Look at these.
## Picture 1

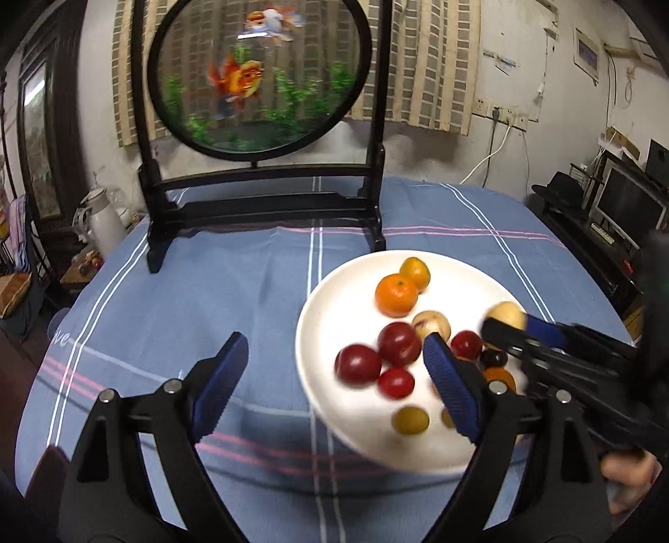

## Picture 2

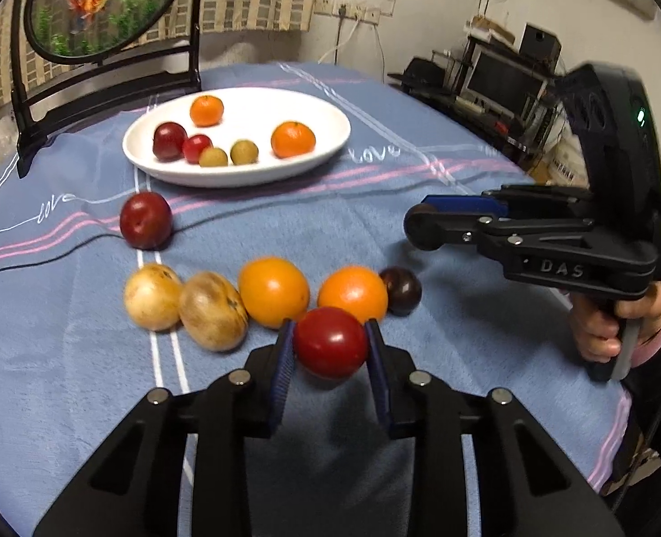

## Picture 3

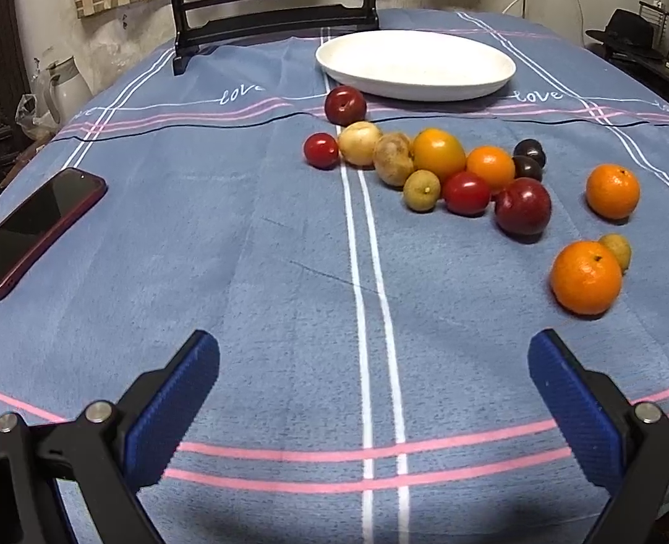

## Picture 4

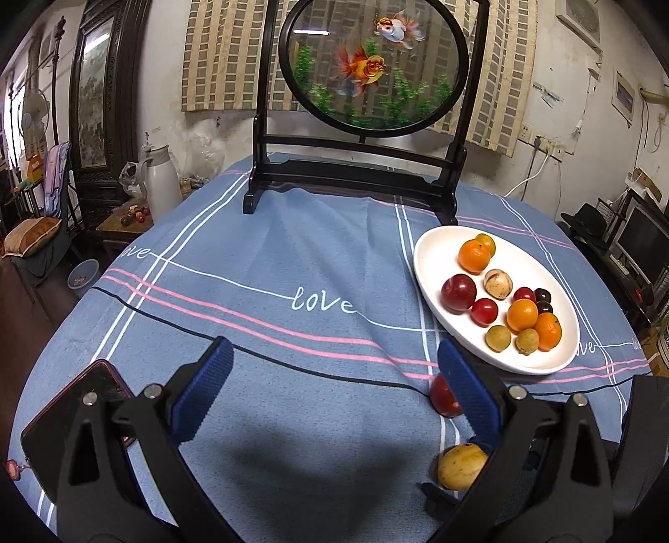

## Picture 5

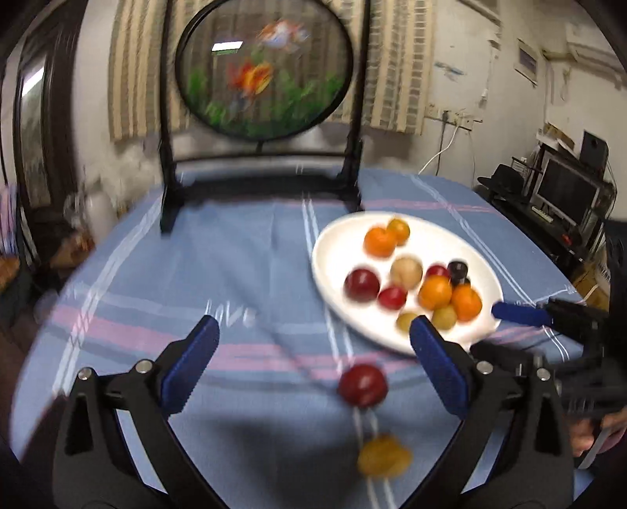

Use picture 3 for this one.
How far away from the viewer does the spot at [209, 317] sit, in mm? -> 208 millimeters
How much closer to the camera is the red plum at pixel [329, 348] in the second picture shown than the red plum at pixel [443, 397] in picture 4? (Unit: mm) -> 60 millimeters
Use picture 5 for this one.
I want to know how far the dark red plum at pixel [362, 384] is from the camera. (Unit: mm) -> 155 millimeters
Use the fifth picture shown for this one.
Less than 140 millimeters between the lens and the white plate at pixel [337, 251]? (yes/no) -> no
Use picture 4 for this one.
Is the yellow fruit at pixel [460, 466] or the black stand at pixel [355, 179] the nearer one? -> the yellow fruit
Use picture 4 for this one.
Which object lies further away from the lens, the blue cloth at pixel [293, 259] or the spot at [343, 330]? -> the blue cloth at pixel [293, 259]
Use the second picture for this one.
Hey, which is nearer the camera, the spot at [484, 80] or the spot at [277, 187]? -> the spot at [277, 187]
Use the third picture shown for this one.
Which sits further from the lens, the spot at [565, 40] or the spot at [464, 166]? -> the spot at [565, 40]
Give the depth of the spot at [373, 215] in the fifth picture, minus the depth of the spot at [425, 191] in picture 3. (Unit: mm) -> 128 millimeters
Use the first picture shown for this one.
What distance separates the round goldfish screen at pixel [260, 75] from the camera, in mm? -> 248 millimeters
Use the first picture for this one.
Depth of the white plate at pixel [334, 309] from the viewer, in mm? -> 262 millimeters
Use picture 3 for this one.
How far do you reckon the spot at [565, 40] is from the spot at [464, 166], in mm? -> 617 millimeters
